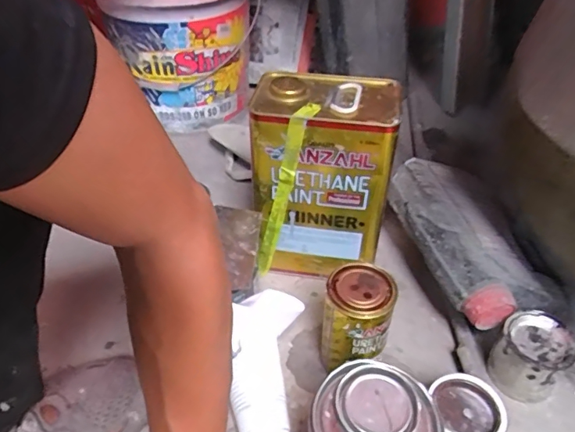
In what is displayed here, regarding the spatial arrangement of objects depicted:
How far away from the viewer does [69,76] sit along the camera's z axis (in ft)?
0.694

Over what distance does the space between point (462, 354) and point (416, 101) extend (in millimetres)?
672

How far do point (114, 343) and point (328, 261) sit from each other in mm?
285

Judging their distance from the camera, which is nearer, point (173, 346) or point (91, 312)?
point (173, 346)

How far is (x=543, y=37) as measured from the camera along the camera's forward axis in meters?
0.464

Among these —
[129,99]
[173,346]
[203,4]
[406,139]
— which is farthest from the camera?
[406,139]

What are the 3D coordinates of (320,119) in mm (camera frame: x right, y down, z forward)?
(34, -100, 498)

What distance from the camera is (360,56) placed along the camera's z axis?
2.870 ft

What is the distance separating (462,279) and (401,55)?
1.896 ft

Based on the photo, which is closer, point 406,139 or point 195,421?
point 195,421

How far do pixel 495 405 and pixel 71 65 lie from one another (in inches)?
17.94

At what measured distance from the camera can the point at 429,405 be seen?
0.387 meters

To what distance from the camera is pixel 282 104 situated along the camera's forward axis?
20.62 inches

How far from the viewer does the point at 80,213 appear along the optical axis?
0.765 ft

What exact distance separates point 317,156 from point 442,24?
0.639 metres

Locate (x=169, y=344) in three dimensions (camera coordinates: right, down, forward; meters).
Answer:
(-0.073, 0.080, 0.297)

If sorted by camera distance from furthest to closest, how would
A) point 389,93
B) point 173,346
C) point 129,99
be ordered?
point 389,93
point 173,346
point 129,99

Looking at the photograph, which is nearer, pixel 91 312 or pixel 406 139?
pixel 91 312

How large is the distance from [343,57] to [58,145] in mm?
701

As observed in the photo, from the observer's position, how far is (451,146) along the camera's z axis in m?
0.858

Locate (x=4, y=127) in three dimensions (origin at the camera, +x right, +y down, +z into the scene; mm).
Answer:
(-110, -34, 186)

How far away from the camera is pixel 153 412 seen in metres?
0.321

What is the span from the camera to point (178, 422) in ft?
1.028
